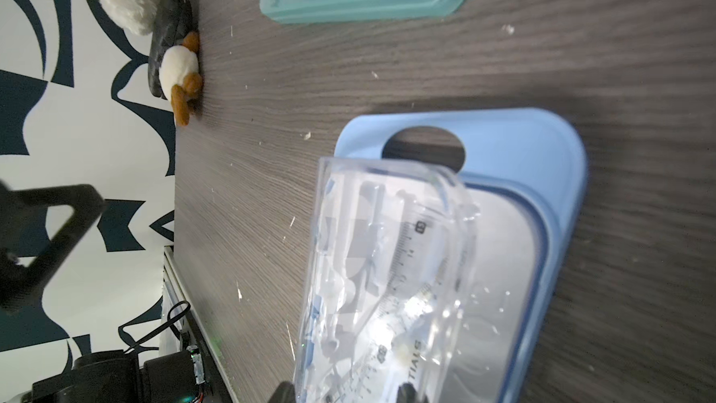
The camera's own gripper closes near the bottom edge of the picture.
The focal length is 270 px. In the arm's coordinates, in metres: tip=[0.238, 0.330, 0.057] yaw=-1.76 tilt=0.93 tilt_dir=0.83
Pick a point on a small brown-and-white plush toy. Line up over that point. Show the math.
Small brown-and-white plush toy: at (180, 78)
Where the gripper would land: (427, 357)
Offset right in the picture: about -0.333 m
Offset up in the picture: about 0.231 m
Picture right, in the arm's axes = (cos(yaw), sin(yaw)) = (cos(-1.76), sin(-1.76)) = (-0.188, -0.982)
Picture up, in the arm's axes = (-sin(yaw), cos(yaw)) = (0.982, -0.188)
Move = offset right * picture right + offset up * picture up = -0.333 * (-0.188, -0.982) + 0.231 * (0.982, -0.188) = (0.289, 0.284) m
Goal = tip + move = (0.238, 0.330) + (0.289, 0.284) = (0.527, 0.614) m
Distance to move = sqrt(0.289^2 + 0.284^2) = 0.405 m
Lined up before the move (within 0.02 m)? 0.405 >= 0.02, so no
